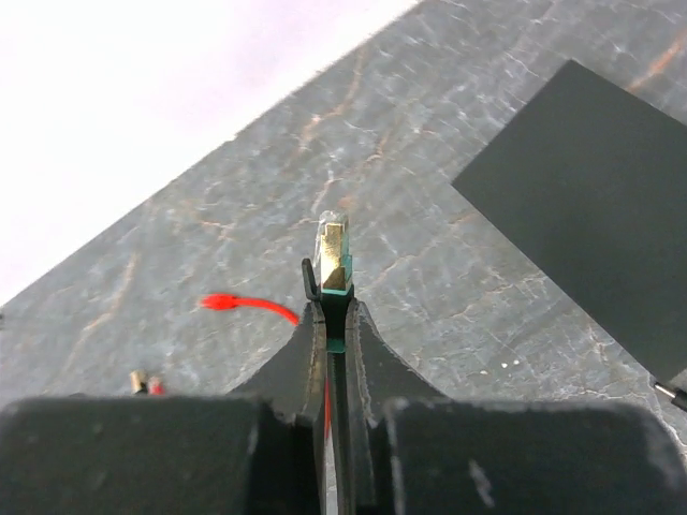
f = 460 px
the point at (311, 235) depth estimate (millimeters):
387
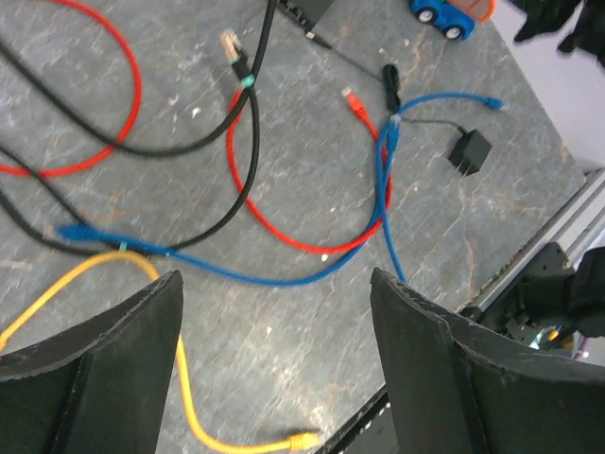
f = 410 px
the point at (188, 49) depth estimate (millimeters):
425
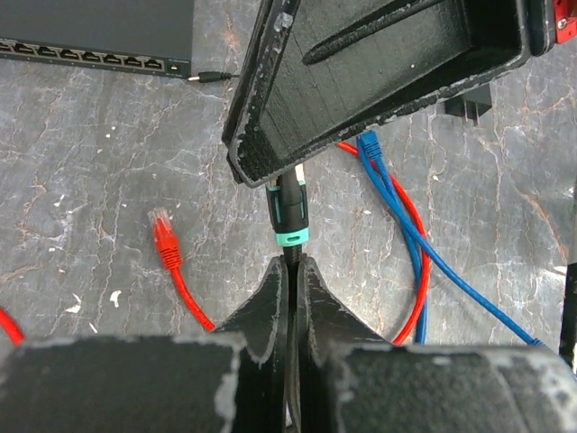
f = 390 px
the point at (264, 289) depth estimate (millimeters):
108
